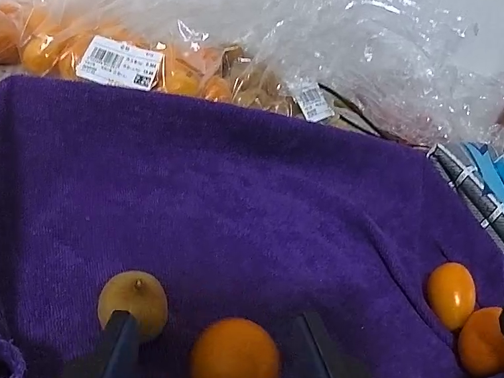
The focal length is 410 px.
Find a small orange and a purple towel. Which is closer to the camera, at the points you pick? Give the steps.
Small orange: pixel (236, 365), depth ≈ 11.9 cm
Purple towel: pixel (196, 189), depth ≈ 23.2 cm
Compare the depths: 11.9 < 23.2
Answer: small orange
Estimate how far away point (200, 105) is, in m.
0.242
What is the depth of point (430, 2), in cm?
40.1
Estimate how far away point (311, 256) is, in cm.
22.2
